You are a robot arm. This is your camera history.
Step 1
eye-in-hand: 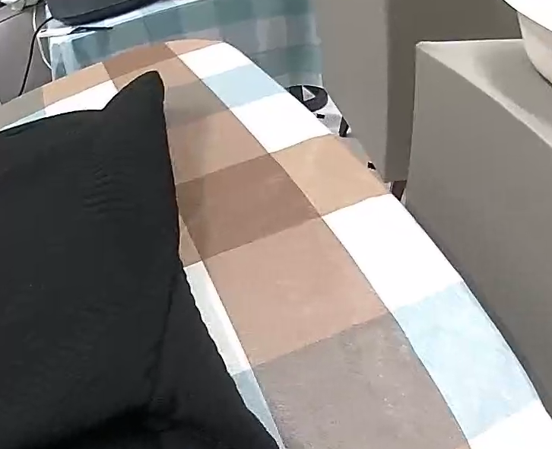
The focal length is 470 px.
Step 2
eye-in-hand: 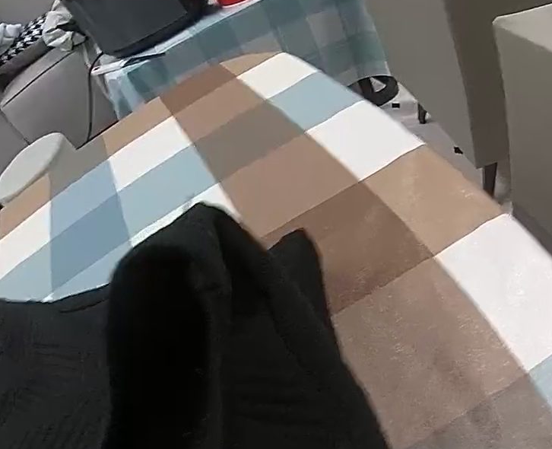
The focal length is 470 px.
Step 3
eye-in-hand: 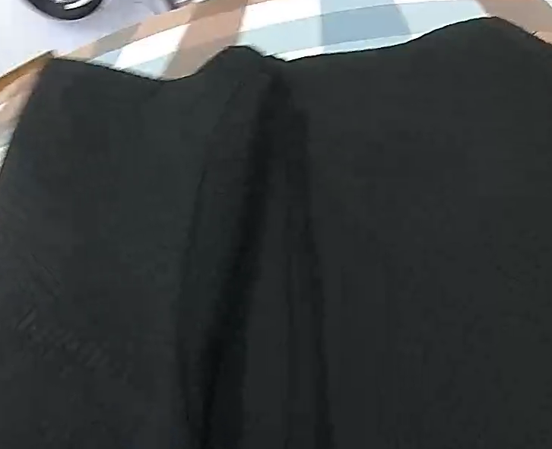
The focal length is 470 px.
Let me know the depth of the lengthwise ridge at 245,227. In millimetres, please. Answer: 166 mm
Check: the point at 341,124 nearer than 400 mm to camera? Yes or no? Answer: Yes
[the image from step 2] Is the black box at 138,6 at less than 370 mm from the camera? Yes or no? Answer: No
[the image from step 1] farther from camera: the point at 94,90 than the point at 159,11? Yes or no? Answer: No
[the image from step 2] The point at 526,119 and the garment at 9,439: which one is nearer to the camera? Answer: The garment at 9,439
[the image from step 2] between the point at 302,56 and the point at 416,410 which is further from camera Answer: The point at 302,56
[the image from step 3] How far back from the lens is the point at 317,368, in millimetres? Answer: 135 mm
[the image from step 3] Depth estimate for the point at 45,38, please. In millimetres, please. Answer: 2198 mm
